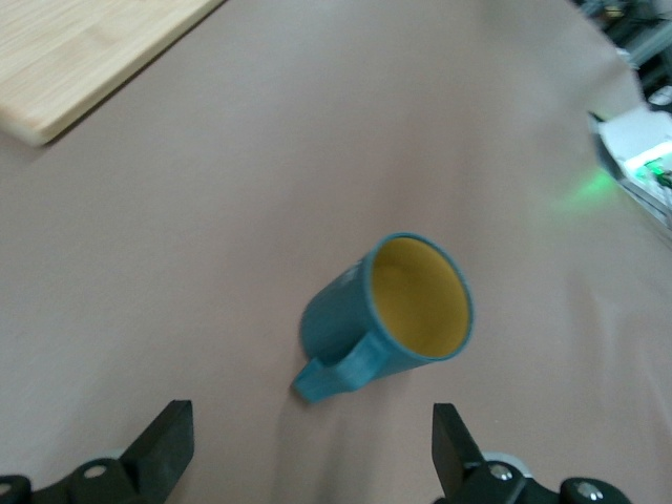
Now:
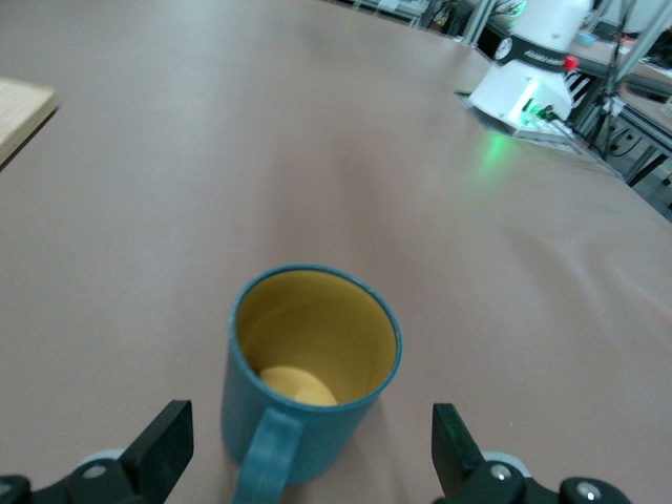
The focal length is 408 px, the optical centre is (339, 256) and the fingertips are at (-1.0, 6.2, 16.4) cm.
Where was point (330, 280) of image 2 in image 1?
[437, 259]
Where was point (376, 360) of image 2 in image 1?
[436, 334]
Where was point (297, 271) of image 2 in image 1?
[419, 241]
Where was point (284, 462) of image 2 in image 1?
[367, 375]
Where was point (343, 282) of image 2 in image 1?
[446, 266]
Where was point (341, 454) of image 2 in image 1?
[373, 384]
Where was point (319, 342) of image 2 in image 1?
[397, 297]
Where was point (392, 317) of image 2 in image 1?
[469, 311]
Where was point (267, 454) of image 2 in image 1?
[360, 364]
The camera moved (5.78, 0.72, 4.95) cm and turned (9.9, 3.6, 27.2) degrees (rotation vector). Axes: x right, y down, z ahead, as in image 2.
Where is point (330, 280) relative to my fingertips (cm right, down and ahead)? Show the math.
In image 1: (437, 259)
Lens distortion: small
Without the rotation = (437, 259) rotated by (-9.9, -3.6, -27.2) degrees = (419, 288)
Disparity in x = 419 - 330 = 89 px
Pixels from centre = 419 - 339 = 80 px
Depth = (focal length * move right - pixels from centre * move ahead) / disparity = (408 * 5.78 - 80 * 4.95) / 89 = (2358.24 - 396) / 89 = 1962.24 / 89 = 22.0 cm
Right of the camera = (x - centre x) * depth / focal length = (330 - 339) * 22.0 / 408 = -0.5 cm
Down from the camera = (y - centre y) * depth / focal length = (280 - 256) * 22.0 / 408 = 1.3 cm
From the fingertips = (right, down, depth) - fingertips = (-0.5, 1.3, 22.0) - (-1.0, 6.2, 16.4) = (0.5, -4.9, 5.6) cm
Between the fingers? no
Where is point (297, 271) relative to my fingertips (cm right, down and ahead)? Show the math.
In image 1: (419, 241)
Lens distortion: small
Without the rotation = (419, 241) rotated by (-9.9, -3.6, -27.2) degrees = (394, 280)
Disparity in x = 394 - 297 = 97 px
Pixels from centre = 394 - 339 = 55 px
Depth = (focal length * move right - pixels from centre * move ahead) / disparity = (408 * 5.78 - 55 * 4.95) / 97 = (2358.24 - 272.25) / 97 = 2085.99 / 97 = 21.5 cm
Right of the camera = (x - centre x) * depth / focal length = (297 - 339) * 21.5 / 408 = -2.2 cm
Down from the camera = (y - centre y) * depth / focal length = (271 - 256) * 21.5 / 408 = 0.8 cm
From the fingertips = (right, down, depth) - fingertips = (-2.2, 0.8, 21.5) - (-1.0, 6.2, 16.4) = (-1.2, -5.4, 5.1) cm
Between the fingers? no
